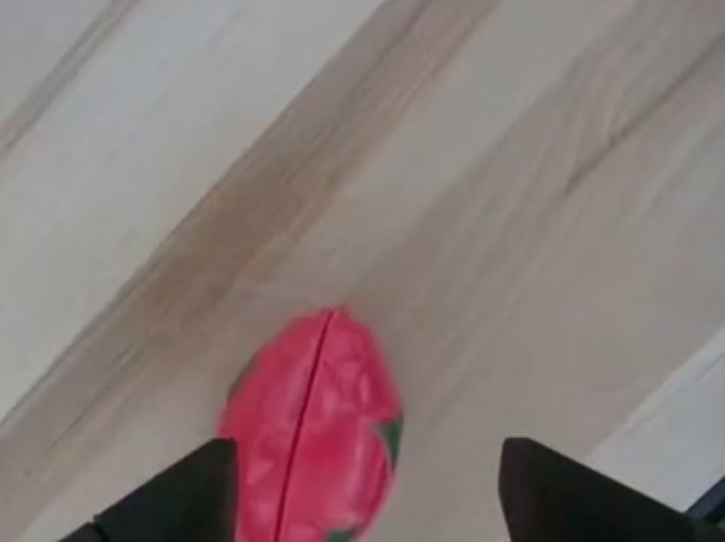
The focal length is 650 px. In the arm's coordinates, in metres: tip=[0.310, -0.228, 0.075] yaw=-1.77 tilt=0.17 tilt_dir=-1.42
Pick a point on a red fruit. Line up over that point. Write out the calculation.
Red fruit: pixel (308, 422)
Going straight down, the gripper lands at: (333, 393)
Error right in the image ~ -0.006 m
Error up in the image ~ -0.006 m
Image right, in the arm's axes = (cos(yaw), sin(yaw)) = (cos(-1.77), sin(-1.77)) = (-0.198, -0.980)
Image up, in the arm's axes = (-sin(yaw), cos(yaw)) = (0.980, -0.198)
Move = error right * image right + error up * image up = -0.006 * (-0.198, -0.980) + (-0.006) * (0.980, -0.198) = (-0.005, 0.007) m
Target = tip + move = (0.310, -0.228) + (-0.005, 0.007) = (0.305, -0.221) m
Distance to move = sqrt((-0.005)**2 + 0.007**2) = 0.009 m
Lined up already (within 0.02 m)? 0.009 < 0.02, so yes
